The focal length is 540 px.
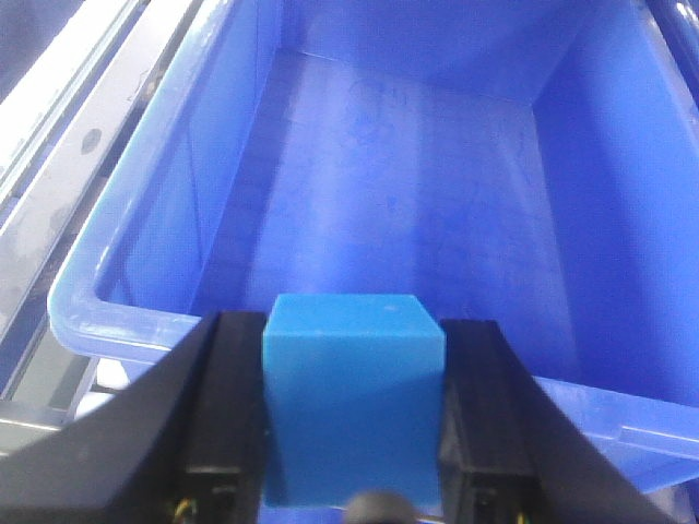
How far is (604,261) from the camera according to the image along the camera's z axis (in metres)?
0.432

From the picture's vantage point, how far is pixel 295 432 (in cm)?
10.3

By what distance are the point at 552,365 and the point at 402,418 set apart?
36.9 cm

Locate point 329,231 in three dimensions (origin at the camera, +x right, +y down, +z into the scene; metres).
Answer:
(-0.007, -0.004, 0.470)

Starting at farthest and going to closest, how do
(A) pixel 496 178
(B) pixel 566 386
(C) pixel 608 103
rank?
1. (A) pixel 496 178
2. (C) pixel 608 103
3. (B) pixel 566 386

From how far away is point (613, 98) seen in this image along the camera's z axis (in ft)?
1.558

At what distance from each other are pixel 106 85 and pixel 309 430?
1.608ft

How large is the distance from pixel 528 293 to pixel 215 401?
425 millimetres

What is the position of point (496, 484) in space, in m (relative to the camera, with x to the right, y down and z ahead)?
(0.021, 0.032, 0.071)

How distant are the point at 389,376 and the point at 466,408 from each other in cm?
1.7

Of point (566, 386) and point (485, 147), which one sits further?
point (485, 147)

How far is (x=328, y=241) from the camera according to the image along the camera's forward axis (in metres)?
0.464

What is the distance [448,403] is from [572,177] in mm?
476

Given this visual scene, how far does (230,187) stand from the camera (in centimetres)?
47.8

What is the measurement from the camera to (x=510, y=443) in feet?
0.255

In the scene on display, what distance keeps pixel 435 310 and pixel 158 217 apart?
0.796 ft

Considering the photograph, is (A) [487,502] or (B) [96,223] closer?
(A) [487,502]

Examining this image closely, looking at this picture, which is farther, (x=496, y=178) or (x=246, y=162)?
(x=496, y=178)

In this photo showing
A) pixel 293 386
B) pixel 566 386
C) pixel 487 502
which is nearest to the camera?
pixel 487 502

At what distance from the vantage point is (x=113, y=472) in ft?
0.203

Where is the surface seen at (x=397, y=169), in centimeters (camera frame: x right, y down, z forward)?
(6.0, -6.7, 53.5)

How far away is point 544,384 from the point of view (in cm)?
23.2

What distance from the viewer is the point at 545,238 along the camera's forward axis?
51.2 centimetres
